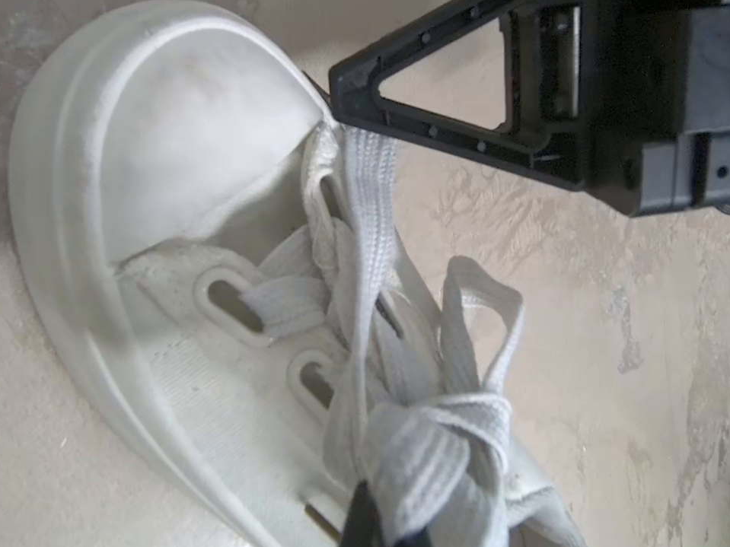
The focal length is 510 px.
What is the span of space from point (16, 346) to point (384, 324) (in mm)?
102

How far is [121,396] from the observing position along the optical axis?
149 millimetres

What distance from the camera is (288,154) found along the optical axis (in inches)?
6.13

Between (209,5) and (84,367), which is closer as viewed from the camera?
(84,367)

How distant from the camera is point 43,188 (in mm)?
136

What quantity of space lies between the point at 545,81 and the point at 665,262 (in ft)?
0.96

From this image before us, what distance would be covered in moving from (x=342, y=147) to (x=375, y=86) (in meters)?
0.02

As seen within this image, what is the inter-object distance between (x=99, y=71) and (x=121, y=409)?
8.6 centimetres

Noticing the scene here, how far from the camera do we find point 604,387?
0.32 metres

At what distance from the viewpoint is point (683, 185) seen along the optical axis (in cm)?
12.2

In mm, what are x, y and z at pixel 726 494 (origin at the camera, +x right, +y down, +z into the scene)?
(302, 171, 431)

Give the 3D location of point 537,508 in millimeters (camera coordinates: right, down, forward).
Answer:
(53, 66, 160)

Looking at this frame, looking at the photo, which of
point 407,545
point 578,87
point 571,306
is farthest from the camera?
point 571,306

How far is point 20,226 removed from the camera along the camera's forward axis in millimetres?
144

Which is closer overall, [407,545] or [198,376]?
[407,545]

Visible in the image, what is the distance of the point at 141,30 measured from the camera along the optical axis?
0.13 metres

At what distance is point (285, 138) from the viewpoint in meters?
0.15

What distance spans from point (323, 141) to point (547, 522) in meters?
0.14

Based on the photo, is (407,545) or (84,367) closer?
(407,545)

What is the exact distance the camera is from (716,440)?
42.1 cm

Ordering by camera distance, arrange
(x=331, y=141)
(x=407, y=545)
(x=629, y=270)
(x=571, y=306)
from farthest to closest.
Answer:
(x=629, y=270) > (x=571, y=306) > (x=331, y=141) > (x=407, y=545)

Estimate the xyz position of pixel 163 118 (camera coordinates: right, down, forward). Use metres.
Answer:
(-0.053, -0.039, 0.134)

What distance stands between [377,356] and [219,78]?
0.08 metres
